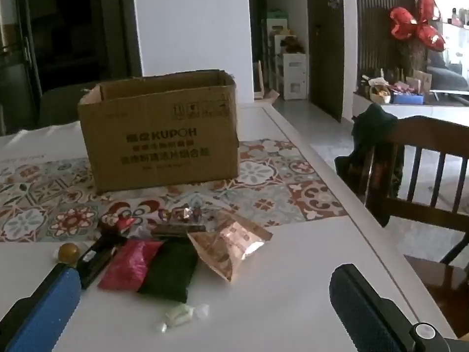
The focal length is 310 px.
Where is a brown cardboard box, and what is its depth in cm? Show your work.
Position in the image: (164, 130)
Endpoints: (84, 138), (236, 122)
Apparent span = √((236 − 84)² + (138 − 122)²) = 153 px
Real span ≈ 22.4 cm
Depth = focal length × real span ÷ apparent span = 310 × 22.4 ÷ 153 = 45.4 cm
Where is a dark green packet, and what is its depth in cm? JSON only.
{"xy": [172, 270], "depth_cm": 29.6}
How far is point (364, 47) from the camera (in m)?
2.198
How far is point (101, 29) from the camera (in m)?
1.564
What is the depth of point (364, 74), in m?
2.305
